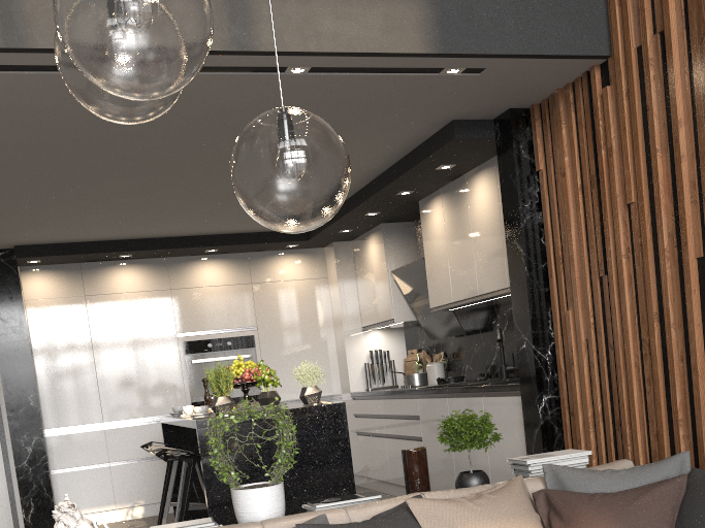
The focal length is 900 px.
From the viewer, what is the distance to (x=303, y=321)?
871cm

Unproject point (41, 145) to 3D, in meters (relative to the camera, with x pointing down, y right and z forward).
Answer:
(-0.58, -1.58, 4.95)

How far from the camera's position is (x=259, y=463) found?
5247mm

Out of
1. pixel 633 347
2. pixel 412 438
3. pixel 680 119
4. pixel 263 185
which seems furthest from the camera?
pixel 412 438

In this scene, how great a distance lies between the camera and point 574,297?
4778 millimetres

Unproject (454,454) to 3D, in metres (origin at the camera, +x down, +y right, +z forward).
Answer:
(1.31, 0.71, 6.18)

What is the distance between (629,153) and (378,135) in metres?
1.61

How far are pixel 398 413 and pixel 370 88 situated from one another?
3.33m

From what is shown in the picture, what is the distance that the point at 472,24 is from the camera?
4.25 meters

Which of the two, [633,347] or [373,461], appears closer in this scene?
[633,347]

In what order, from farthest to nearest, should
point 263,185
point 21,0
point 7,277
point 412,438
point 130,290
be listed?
point 130,290 > point 7,277 > point 412,438 > point 21,0 > point 263,185

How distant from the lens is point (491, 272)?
590 cm

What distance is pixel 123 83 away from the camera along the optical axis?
4.89 feet

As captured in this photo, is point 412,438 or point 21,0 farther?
point 412,438

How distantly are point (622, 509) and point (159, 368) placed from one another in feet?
19.0

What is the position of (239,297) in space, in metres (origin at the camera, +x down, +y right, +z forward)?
(0.32, -1.04, 8.57)

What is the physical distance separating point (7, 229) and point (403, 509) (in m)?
4.72

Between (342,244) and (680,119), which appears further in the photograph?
(342,244)

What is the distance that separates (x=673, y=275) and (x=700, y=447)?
769mm

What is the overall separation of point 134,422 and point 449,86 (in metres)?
4.79

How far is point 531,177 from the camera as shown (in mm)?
5136

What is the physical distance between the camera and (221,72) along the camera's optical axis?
4166 mm

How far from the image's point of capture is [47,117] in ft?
14.8
